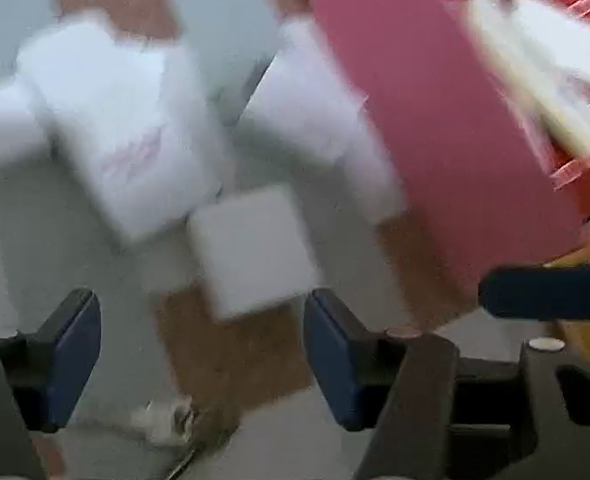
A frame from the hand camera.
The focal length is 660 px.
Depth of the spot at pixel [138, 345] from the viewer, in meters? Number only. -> 0.310
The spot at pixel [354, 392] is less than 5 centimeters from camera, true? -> No.
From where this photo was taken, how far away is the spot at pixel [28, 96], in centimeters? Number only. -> 30.1
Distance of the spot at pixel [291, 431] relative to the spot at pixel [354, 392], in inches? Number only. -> 9.0
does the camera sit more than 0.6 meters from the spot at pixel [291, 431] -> No.
